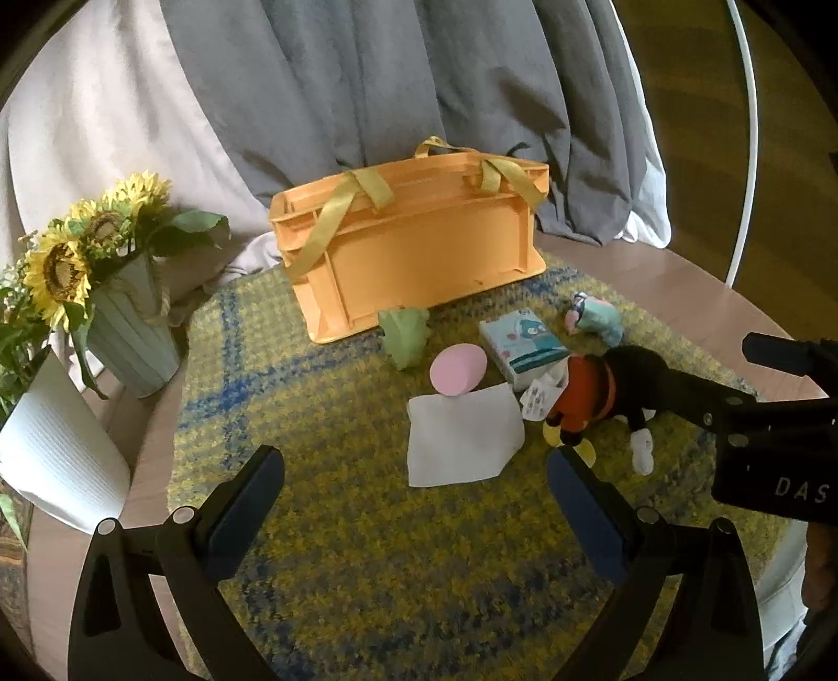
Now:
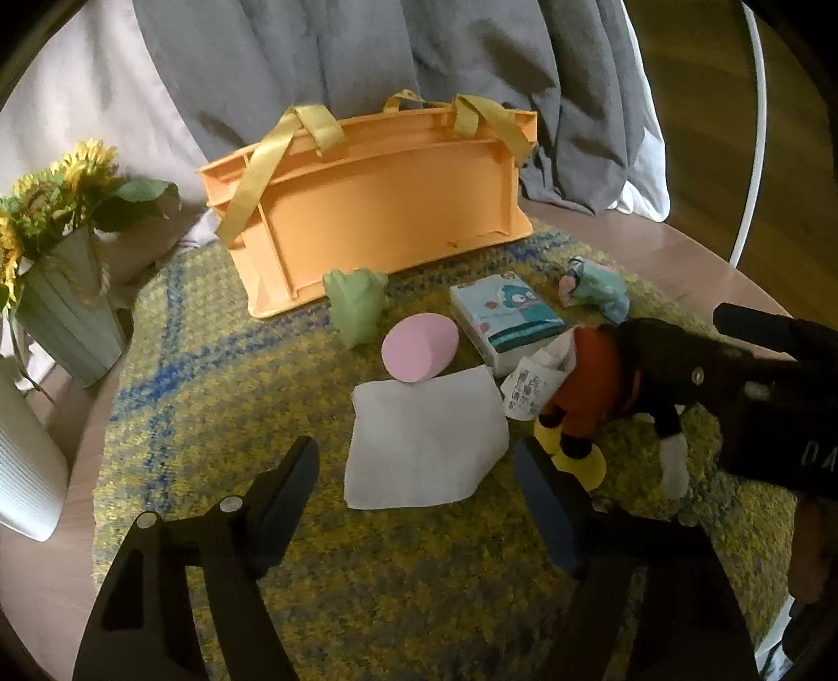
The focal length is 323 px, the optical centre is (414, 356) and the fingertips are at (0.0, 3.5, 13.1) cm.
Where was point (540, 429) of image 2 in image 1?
[547, 428]
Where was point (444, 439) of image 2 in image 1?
[477, 436]
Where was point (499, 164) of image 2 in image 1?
[518, 214]
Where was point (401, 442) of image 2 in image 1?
[446, 439]
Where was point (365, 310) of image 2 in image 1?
[415, 341]
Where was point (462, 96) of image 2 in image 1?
[486, 158]
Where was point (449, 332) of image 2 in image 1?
[479, 358]
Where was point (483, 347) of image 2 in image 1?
[505, 369]
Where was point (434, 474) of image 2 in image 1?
[471, 462]
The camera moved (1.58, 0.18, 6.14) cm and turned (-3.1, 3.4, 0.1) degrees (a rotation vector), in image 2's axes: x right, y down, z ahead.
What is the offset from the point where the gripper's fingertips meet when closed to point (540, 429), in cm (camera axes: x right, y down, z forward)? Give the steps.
Match in image 1: (547, 428)
Lens distortion: too large to triangulate
Depth by eye ≈ 13.6 cm
Right of the camera ≈ 5.7 cm
Down from the camera ≈ 3.3 cm
From the fingertips = (right, down, depth) − fingertips = (5.7, 3.3, 13.6) − (0.0, 3.5, 13.1) = (5.7, -0.2, 0.5) cm
Between the fingers? no
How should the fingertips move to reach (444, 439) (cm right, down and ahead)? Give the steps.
Match in image 1: (477, 436)
Lens distortion: small
Without the rotation = (477, 436) rotated by (3.1, -3.4, -0.1) degrees = (457, 417)
Parallax in y = 417 − 439 = -22 px
Pixels from centre = 417 − 356 = 61 px
Depth = (focal length × move down − pixels from centre × move ahead) / parallax = (323 × 0.18 − 61 × 6.14) / (-22) = (58.14 − 374.54) / (-22) = -316.4 / (-22) = 14.4 cm
Right of the camera = (x − centre x) × depth / focal length = (444 − 414) × 14.4 / 323 = 1.3 cm
Down from the camera = (y − centre y) × depth / focal length = (439 − 356) × 14.4 / 323 = 3.7 cm
From the fingertips = (right, down, depth) − fingertips = (1.3, 3.7, 14.4) − (0.0, 3.5, 13.1) = (1.3, 0.2, 1.3) cm
Between the fingers? maybe
